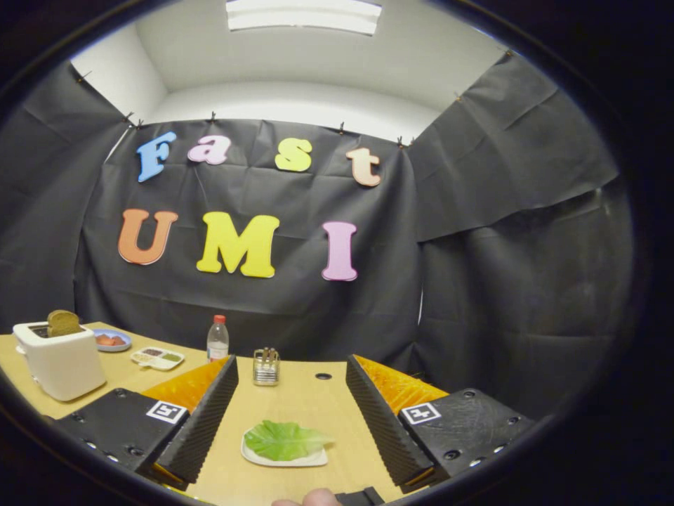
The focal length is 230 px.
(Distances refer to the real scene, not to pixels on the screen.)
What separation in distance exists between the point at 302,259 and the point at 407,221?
578 mm

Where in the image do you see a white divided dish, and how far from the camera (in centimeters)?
(157,358), 46.2 centimeters

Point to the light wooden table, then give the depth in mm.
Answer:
[302,407], 406 mm

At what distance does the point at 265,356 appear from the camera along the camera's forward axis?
519mm

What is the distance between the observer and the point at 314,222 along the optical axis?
1.052m

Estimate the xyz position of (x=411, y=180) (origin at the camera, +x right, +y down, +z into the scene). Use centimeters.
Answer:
(43.7, -46.7, 117.7)

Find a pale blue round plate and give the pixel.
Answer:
(112, 341)

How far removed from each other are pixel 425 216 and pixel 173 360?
1.271 m

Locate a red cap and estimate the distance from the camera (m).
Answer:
(220,320), 0.533 m

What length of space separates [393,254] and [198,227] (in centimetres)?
93.1

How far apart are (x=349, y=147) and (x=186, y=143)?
0.939 m

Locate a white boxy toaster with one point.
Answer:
(60, 360)

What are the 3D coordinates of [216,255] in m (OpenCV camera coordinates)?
(-0.523, 0.011, 0.892)

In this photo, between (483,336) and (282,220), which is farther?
(282,220)

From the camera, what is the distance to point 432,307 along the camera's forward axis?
0.946m

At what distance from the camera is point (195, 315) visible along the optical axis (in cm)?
79.5

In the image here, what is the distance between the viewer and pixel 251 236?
3.141 ft

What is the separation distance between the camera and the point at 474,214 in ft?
2.549

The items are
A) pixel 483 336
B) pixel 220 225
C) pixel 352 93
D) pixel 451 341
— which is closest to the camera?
pixel 483 336

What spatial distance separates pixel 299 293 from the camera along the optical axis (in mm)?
957

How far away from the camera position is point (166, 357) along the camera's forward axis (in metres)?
0.491

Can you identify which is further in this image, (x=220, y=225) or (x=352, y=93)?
(x=352, y=93)

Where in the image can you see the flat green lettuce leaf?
[286, 440]
